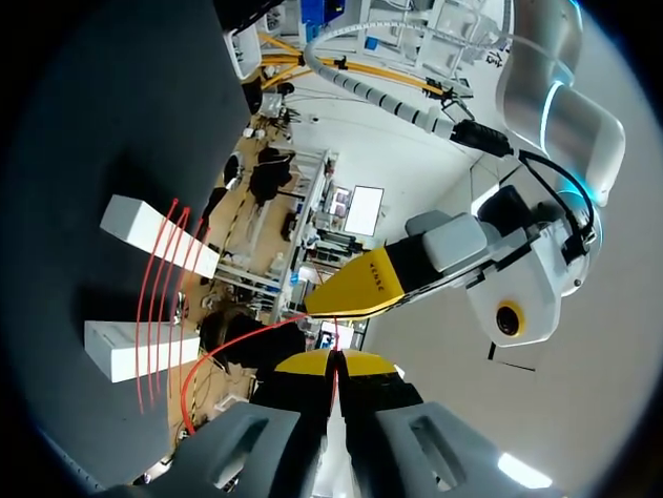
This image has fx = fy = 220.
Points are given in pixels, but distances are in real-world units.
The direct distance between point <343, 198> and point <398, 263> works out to 2.6 metres.
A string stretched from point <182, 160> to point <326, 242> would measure 4.0 metres.
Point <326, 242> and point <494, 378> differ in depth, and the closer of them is point <494, 378>.
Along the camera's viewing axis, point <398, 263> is 0.1 metres out.
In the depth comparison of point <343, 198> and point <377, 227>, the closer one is point <343, 198>.
